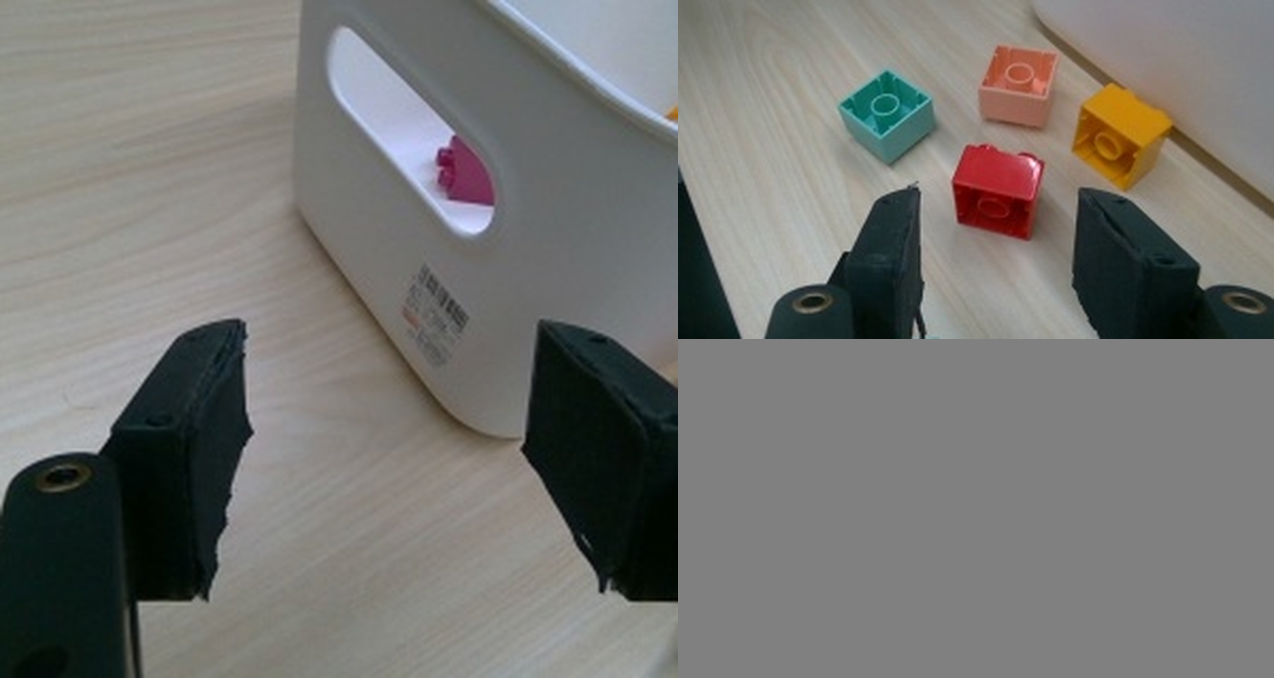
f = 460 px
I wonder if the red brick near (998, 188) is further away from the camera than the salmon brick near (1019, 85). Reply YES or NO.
NO.

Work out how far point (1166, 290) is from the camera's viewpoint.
7.1 cm.

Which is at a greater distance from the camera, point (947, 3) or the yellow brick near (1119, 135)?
Point (947, 3).

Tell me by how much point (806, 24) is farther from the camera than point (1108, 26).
7.2 cm.

